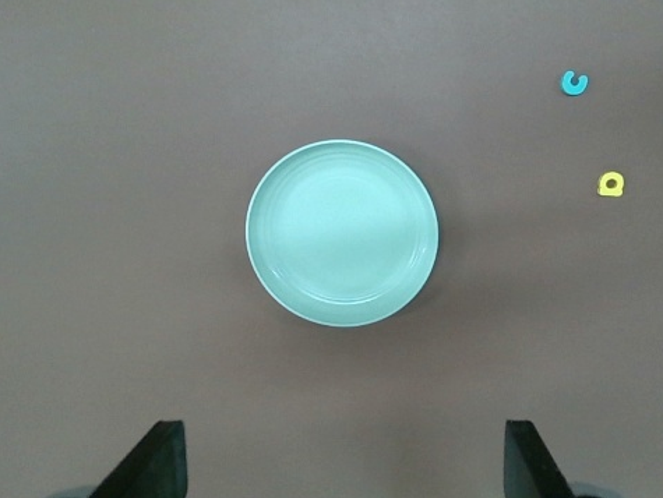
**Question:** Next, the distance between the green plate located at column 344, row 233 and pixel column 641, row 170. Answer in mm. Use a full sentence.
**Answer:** The real-world distance between the green plate located at column 344, row 233 and pixel column 641, row 170 is approximately 317 millimetres.

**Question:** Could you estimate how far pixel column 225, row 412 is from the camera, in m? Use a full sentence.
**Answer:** The estimated depth of pixel column 225, row 412 from the camera is 0.655 metres.

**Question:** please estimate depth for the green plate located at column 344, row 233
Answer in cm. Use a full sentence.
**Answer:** The distance from the camera to the green plate located at column 344, row 233 is 57.7 centimetres.

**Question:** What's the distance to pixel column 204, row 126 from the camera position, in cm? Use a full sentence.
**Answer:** Measured from the camera, pixel column 204, row 126 is 57.1 centimetres away.

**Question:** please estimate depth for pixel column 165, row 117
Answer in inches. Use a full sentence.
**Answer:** The distance between the lens and pixel column 165, row 117 is 22.6 inches.

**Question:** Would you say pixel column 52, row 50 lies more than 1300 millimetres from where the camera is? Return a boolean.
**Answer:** false

